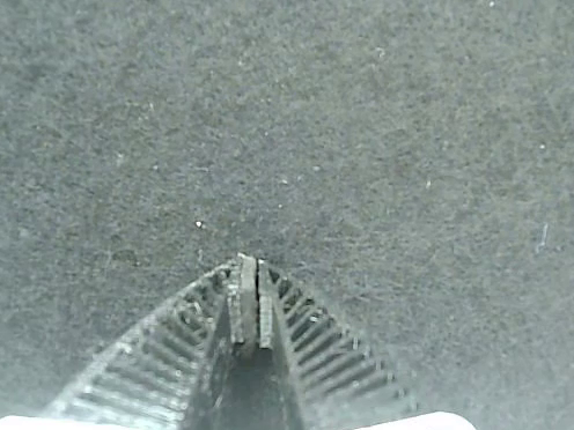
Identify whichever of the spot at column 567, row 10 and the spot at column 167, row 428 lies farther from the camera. spot at column 567, row 10
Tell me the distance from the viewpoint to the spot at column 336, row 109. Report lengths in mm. 121
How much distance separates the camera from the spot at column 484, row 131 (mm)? 122
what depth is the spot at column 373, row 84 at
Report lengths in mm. 120
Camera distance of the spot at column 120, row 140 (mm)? 123
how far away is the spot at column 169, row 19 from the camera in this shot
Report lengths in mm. 119
